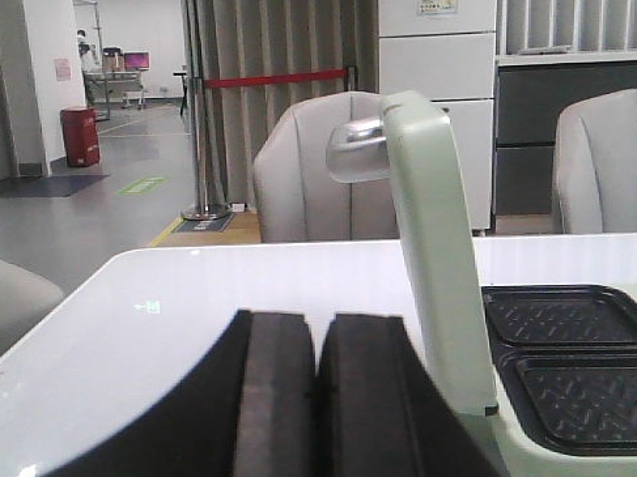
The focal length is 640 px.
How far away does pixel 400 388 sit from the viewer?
0.093m

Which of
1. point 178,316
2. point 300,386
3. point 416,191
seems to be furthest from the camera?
point 178,316

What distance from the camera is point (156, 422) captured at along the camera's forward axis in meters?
0.084

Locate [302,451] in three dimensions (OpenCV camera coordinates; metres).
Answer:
(-0.002, 0.027, 0.082)

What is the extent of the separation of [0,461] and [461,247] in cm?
37.1

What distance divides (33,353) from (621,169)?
1.181 metres

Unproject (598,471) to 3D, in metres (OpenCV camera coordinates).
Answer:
(0.149, 0.124, 0.350)

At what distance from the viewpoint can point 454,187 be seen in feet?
1.033

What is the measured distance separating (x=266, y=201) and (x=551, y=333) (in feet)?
3.617

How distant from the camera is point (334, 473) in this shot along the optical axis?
76 mm

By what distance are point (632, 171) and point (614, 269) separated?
66.4 cm

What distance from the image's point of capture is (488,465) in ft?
0.260

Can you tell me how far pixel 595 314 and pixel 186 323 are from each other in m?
0.402

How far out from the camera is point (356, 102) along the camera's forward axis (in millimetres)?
1650

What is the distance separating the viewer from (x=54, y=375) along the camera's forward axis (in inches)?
23.35

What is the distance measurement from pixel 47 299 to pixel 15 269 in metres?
0.053

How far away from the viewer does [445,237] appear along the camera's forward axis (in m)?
0.319

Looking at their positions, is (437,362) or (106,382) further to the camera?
(106,382)

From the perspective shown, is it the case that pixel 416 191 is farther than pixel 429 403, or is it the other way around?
pixel 416 191

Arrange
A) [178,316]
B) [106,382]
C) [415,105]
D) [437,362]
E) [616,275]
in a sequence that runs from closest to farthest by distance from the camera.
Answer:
[437,362]
[415,105]
[106,382]
[178,316]
[616,275]

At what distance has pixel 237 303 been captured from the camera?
0.737 metres

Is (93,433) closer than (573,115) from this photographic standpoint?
Yes

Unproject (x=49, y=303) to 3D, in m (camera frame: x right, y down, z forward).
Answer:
(-0.319, 0.077, 0.770)
